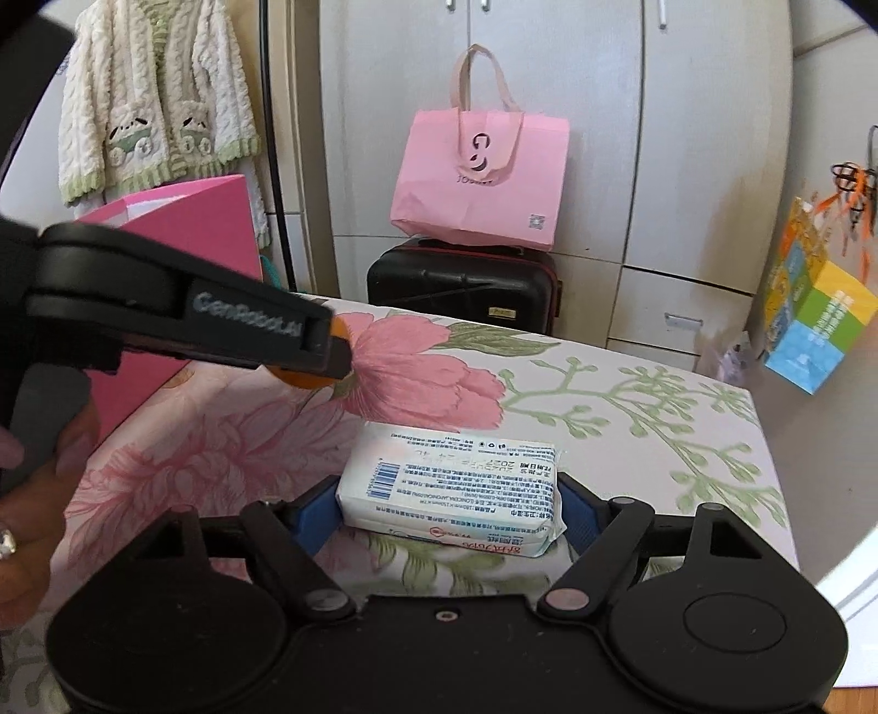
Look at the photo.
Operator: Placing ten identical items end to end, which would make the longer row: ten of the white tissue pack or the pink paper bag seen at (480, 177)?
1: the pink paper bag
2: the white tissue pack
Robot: 1: the pink paper bag
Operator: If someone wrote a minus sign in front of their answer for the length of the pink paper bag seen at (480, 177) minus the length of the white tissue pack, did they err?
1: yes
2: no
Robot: 1: yes
